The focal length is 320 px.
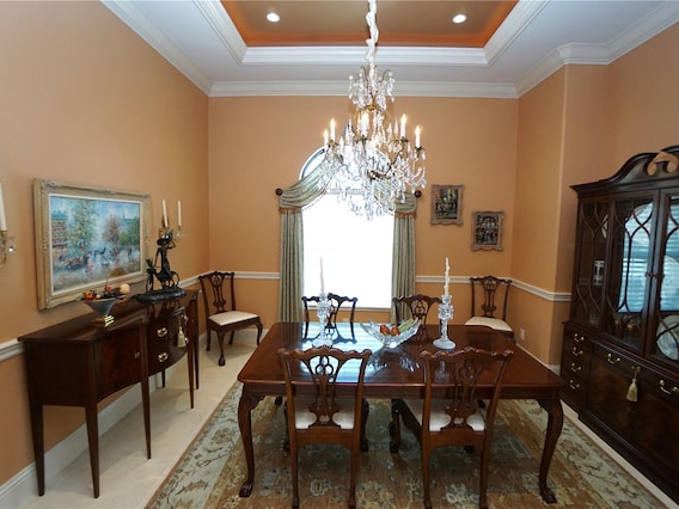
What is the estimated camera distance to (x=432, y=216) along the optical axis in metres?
4.14

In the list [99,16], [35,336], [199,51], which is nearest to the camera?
[35,336]

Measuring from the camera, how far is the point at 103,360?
76.3 inches

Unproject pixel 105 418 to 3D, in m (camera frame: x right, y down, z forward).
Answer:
(-1.82, 1.29, 2.57)

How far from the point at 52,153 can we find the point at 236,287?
2600 mm

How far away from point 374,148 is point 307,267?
238 cm

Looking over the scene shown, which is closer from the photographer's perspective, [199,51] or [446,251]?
[199,51]

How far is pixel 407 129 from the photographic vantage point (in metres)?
4.02

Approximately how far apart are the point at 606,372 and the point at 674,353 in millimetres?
559

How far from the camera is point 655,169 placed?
2135mm

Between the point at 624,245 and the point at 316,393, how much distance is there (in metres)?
2.56

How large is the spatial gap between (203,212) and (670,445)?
15.7ft

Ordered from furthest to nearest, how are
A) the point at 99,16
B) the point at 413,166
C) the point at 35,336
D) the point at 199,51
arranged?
the point at 413,166 → the point at 199,51 → the point at 99,16 → the point at 35,336

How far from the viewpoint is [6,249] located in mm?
1818

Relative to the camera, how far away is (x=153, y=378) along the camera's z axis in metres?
3.22

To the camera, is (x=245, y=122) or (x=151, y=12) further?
(x=245, y=122)

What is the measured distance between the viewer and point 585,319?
2768 mm

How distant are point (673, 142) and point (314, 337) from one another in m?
3.19

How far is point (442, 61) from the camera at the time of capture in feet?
11.4

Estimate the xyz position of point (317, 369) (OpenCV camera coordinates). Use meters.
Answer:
(-0.12, 0.66, 1.83)

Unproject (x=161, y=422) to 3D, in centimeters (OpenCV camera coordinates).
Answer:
(-146, 139, 270)

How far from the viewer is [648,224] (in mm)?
2161

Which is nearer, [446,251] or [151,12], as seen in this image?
[151,12]
